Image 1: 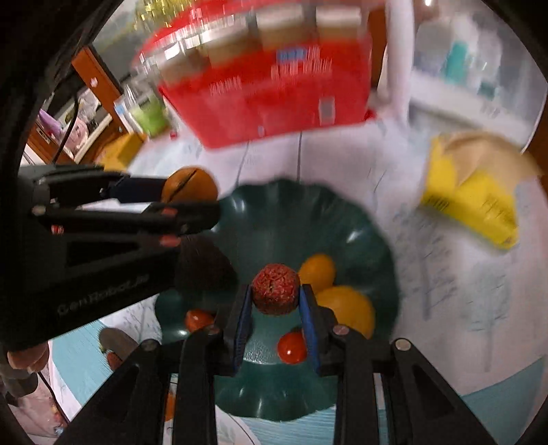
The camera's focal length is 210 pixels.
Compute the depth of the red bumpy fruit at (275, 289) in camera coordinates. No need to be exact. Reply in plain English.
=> Close to 108 mm.
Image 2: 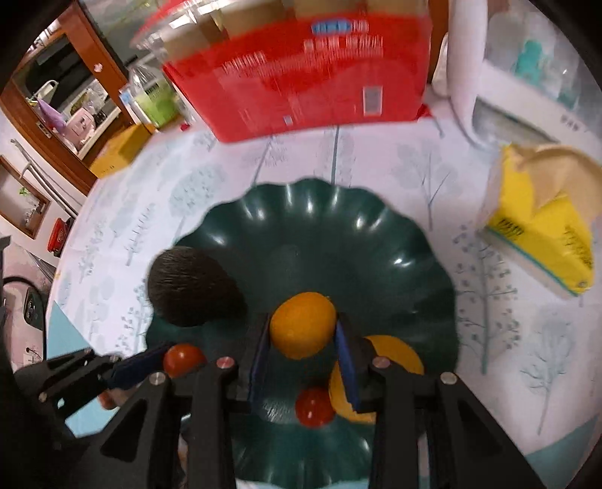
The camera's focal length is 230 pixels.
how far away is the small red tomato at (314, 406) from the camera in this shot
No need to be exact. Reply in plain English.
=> About 116 mm.
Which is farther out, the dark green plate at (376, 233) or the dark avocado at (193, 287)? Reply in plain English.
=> It would be the dark green plate.
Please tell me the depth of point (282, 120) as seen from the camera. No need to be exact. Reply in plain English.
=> Depth: 234 mm.
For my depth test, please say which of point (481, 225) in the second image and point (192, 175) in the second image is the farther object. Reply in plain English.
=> Point (192, 175) in the second image is farther.
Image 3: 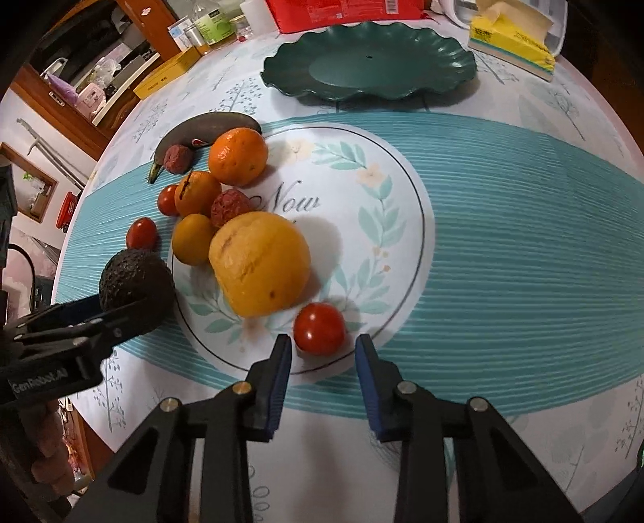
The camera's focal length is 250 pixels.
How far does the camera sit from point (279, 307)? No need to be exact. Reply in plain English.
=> 118 mm.
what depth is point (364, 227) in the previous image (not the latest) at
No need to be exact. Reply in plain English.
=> 168 mm.
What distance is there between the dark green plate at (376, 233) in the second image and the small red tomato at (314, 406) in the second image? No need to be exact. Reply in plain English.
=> Roughly 125 mm in a straight line.
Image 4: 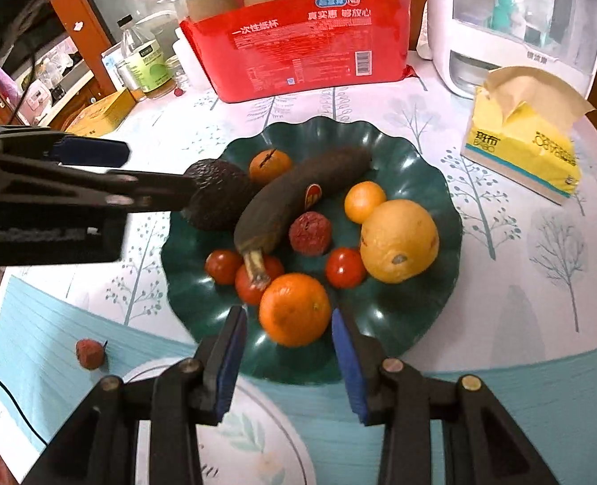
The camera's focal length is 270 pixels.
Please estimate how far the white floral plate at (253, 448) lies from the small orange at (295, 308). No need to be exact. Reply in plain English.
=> I get 110 mm.
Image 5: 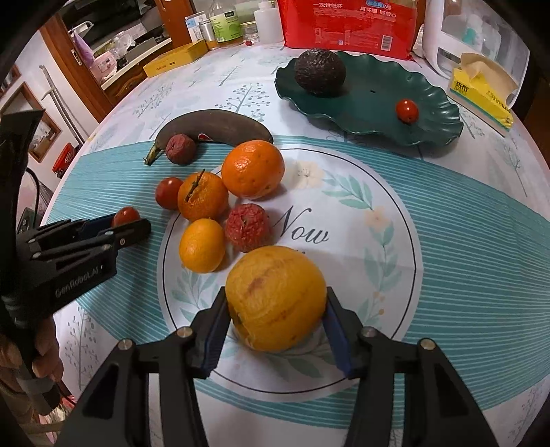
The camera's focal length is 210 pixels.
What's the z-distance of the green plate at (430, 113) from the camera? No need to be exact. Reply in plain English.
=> Roughly 172 mm.
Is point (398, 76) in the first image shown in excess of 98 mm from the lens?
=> yes
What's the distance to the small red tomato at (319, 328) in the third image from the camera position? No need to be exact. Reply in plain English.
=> The camera is 113 mm from the small red tomato at (319, 328) in the third image.
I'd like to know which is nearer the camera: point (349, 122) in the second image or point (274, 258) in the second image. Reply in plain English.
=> Point (274, 258) in the second image sits closer.
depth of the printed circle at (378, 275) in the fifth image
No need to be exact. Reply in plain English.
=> The printed circle at (378, 275) in the fifth image sits about 126 mm away.
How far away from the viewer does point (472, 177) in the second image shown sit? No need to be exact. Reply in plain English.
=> Around 179 mm.
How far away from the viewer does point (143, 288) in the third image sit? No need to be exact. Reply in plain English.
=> Its depth is about 123 mm.
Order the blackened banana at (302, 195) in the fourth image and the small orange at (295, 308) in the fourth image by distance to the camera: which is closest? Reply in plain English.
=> The small orange is nearer.
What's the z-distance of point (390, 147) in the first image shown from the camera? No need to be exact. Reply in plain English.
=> I'd estimate 241 mm.
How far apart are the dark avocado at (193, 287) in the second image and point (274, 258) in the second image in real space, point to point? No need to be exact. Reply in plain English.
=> roughly 69 mm
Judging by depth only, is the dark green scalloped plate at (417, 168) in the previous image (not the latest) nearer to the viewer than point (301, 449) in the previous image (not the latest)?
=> no
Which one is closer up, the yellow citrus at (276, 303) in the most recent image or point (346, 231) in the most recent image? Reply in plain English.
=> The yellow citrus at (276, 303) in the most recent image is nearer the lens.
